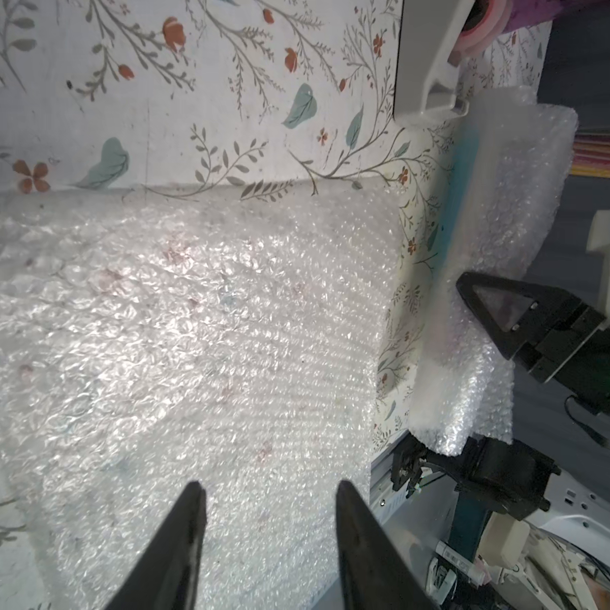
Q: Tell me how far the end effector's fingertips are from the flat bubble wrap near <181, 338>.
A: 11.4 centimetres
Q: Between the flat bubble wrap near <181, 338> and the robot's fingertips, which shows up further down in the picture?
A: the robot's fingertips
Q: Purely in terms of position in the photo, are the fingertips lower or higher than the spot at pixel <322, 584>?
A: higher
